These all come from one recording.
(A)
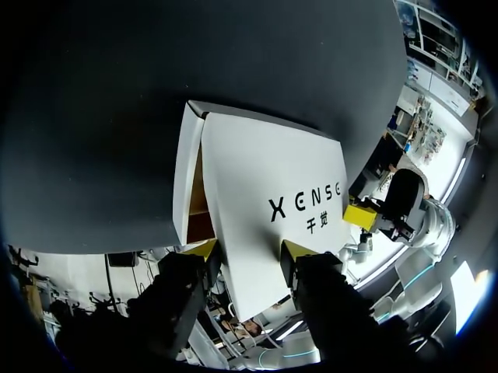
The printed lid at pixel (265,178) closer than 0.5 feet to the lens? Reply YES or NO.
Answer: YES.
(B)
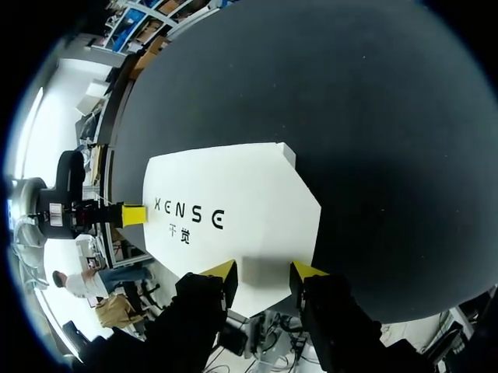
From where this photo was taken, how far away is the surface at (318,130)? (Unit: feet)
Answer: 0.5 feet.
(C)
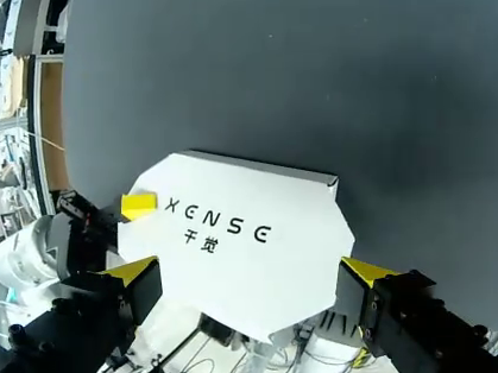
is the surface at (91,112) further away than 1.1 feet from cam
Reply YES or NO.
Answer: YES.
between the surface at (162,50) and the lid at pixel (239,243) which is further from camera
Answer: The surface at (162,50).
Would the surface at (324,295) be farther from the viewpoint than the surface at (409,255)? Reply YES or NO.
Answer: NO.
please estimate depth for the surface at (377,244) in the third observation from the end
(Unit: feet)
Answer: 11.2 feet.
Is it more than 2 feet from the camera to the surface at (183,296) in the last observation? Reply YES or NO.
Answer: NO.
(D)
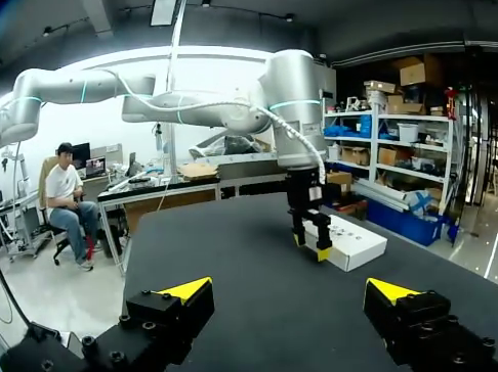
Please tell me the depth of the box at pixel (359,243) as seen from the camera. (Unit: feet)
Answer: 1.4 feet.
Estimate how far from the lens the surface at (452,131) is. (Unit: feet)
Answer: 5.0 feet.
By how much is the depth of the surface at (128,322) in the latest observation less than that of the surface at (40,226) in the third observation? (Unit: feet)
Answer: 0.7 feet.
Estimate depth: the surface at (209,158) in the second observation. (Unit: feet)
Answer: 0.5 feet.
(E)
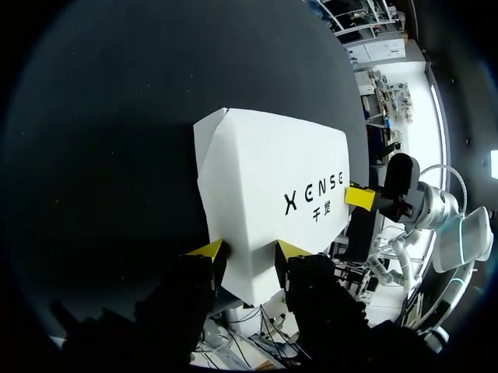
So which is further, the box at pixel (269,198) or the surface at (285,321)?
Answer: The surface at (285,321).
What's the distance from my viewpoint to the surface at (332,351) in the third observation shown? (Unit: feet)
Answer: 2.8 feet.
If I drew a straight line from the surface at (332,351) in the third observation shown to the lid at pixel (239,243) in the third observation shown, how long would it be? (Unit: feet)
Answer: 3.2 feet.
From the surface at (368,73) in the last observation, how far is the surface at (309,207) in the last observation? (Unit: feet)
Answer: 14.0 feet.
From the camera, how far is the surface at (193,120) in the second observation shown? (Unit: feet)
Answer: 0.7 feet.
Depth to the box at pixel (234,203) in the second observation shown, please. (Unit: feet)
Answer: 0.5 feet.
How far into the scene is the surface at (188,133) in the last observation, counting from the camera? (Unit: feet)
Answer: 0.4 feet.
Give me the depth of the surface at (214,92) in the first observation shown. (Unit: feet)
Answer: 0.4 feet.
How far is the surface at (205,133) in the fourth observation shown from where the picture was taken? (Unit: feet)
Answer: 10.8 feet.
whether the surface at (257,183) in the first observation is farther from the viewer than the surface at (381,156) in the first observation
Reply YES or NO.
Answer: NO.
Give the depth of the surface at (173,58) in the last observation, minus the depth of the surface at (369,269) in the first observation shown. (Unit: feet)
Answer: -11.1 feet.
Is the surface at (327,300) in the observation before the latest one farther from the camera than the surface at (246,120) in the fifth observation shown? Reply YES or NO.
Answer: YES.
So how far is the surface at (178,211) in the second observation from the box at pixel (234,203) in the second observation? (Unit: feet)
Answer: 0.3 feet.
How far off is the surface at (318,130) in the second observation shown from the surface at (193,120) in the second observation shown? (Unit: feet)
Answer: 0.6 feet.
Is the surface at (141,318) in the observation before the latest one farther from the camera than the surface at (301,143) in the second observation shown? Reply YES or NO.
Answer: NO.
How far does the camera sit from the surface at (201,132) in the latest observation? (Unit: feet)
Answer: 0.3 feet.
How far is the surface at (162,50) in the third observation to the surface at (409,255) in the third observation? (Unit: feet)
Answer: 1.4 feet.
